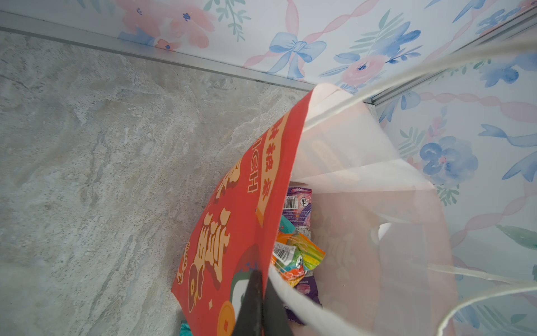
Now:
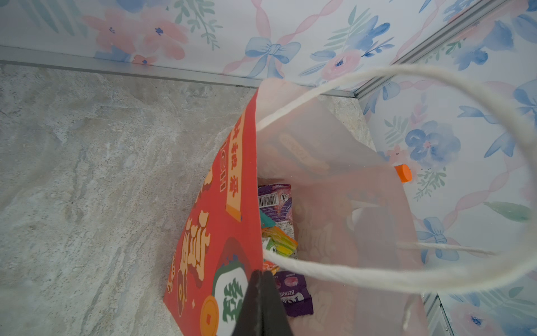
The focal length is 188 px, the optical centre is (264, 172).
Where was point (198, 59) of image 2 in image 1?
[221, 49]
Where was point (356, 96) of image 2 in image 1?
[373, 102]
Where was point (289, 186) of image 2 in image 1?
[309, 191]
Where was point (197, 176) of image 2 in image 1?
[211, 170]
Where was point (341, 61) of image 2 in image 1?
[364, 66]
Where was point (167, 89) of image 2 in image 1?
[188, 78]
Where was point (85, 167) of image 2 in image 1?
[103, 150]
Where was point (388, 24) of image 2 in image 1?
[418, 32]
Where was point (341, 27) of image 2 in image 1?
[370, 30]
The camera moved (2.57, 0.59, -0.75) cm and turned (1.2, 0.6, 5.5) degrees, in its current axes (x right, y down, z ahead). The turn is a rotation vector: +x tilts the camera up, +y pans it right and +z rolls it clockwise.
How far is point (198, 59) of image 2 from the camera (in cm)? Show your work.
In image 1: (221, 49)
Lens distortion: small, but non-square pixels can throw off triangulation
Estimated depth ≈ 39.8 cm
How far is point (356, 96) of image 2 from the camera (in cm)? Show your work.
In image 1: (373, 102)
Lens distortion: small
Corrected for the turn = (373, 102) rotated by (-1.2, -0.6, -5.5) degrees = (363, 97)
Shift in x = 363 - 356 = 7 px, too small to triangulate
Estimated depth ≈ 79.6 cm
